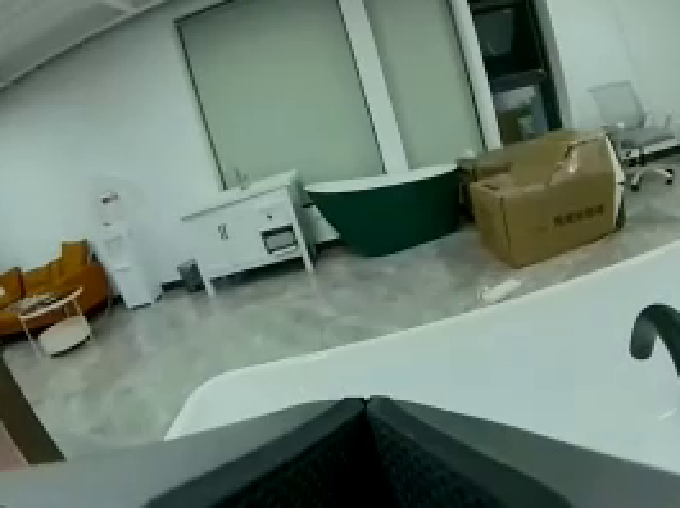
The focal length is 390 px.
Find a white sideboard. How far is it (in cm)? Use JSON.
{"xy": [247, 227], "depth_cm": 310.1}
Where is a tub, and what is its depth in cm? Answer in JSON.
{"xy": [401, 209], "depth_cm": 293.0}
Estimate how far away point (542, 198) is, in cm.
211.2
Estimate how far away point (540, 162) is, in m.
2.294
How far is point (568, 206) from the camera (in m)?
2.135
